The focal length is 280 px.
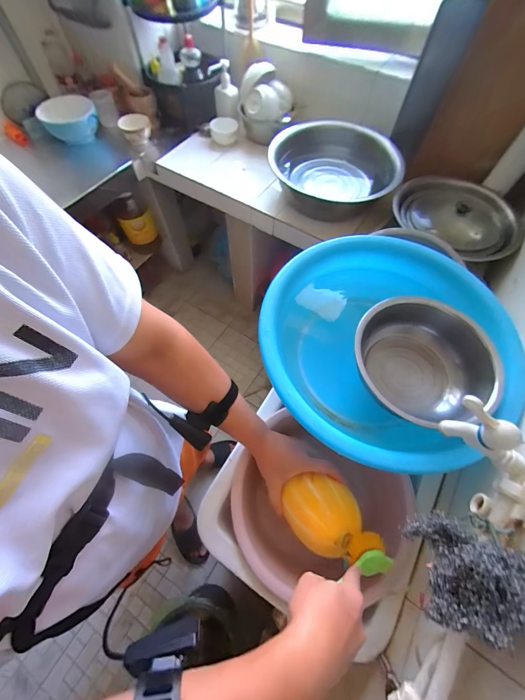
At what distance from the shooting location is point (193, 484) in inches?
48.04

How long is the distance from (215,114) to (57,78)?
61.3 cm

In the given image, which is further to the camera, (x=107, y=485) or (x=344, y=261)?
(x=344, y=261)

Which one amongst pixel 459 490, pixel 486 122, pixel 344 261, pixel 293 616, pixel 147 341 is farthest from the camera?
pixel 486 122

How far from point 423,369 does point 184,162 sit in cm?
125.6

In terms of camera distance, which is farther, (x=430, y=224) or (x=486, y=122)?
(x=486, y=122)

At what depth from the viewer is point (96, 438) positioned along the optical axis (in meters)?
0.240

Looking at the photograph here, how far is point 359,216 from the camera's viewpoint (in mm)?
892

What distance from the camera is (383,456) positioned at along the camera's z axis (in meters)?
0.385

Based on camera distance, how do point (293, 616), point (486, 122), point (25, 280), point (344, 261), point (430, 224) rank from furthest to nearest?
point (486, 122), point (430, 224), point (344, 261), point (293, 616), point (25, 280)

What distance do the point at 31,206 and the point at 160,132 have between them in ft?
3.400

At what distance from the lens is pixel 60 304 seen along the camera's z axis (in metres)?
0.221

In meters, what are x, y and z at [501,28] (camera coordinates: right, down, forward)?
(0.568, -0.766, 0.663)

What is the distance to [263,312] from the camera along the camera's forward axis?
1.567 feet

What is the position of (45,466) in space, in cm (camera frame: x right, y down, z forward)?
(-16.2, 8.7, 20.9)

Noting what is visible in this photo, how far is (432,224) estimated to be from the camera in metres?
0.838

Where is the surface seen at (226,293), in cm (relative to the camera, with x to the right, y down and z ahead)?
(-20.1, -31.8, 157.5)

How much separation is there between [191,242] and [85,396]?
1440 mm

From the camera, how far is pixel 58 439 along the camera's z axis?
0.703 ft

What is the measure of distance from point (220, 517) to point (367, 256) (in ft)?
1.848

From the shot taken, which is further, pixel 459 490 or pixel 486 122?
pixel 486 122

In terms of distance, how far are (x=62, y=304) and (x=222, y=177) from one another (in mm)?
1148

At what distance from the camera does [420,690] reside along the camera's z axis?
28.7 centimetres
